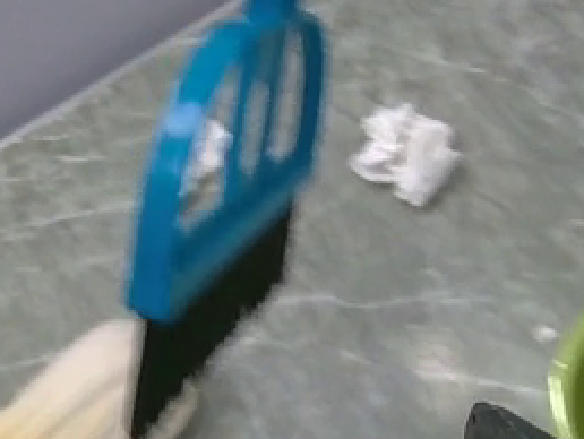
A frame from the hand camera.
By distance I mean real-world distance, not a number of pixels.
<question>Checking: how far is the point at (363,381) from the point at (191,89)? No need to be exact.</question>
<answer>Approximately 35 centimetres.</answer>
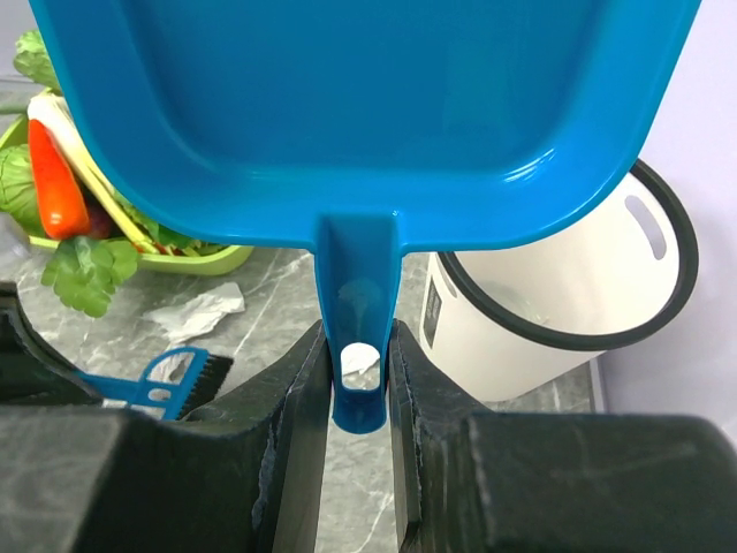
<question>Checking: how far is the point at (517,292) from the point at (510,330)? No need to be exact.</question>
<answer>Approximately 23 centimetres.</answer>
